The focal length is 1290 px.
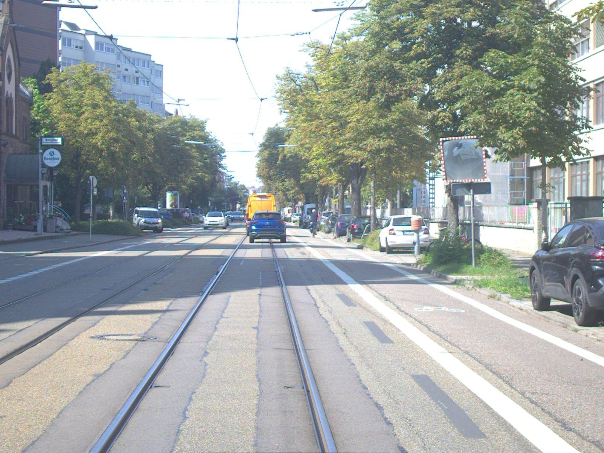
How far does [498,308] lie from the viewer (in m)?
22.1

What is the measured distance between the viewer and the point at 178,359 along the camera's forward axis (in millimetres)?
13781

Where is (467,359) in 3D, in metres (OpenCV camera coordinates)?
(1.82, 1.45, 14.19)

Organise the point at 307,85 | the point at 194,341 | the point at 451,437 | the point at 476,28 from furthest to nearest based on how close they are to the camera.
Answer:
the point at 307,85, the point at 476,28, the point at 194,341, the point at 451,437

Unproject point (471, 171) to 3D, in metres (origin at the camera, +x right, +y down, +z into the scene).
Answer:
(4.25, -1.38, 32.41)

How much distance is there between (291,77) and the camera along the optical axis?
72.9 meters

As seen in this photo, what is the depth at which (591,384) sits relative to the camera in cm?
1238

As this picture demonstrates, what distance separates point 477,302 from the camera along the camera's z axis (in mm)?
23046

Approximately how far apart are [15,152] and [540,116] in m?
50.4

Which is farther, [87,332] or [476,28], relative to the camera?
[476,28]

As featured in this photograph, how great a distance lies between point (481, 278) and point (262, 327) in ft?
45.3

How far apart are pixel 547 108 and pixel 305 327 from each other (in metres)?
9.16

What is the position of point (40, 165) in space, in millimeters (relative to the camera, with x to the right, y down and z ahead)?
(-14492, -3356, 71494)

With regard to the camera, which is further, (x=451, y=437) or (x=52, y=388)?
(x=52, y=388)

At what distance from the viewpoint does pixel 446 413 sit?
399 inches

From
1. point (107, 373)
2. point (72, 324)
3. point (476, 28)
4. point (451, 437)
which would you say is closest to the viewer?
point (451, 437)

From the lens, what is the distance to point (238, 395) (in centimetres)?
1095

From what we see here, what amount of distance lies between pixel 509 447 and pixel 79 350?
264 inches

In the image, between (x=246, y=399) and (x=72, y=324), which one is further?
(x=72, y=324)

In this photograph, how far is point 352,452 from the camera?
8.47 m

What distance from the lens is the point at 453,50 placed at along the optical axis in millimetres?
35628

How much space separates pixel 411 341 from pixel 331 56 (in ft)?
191

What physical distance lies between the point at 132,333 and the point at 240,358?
2.92 metres
